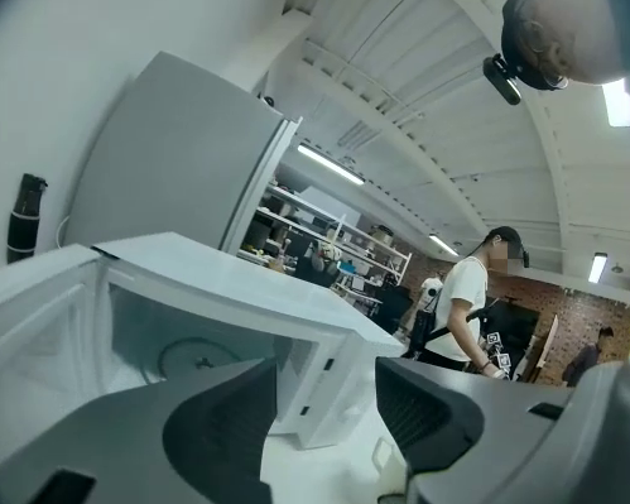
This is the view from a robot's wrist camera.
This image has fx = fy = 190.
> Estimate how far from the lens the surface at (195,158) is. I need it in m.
0.494 m.
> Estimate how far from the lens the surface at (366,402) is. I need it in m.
0.260 m.
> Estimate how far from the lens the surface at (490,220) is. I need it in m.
2.579 m.
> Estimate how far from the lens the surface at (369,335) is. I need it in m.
0.263 m.
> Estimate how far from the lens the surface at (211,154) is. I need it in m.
0.513 m.
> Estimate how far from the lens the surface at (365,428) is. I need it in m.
0.344 m.
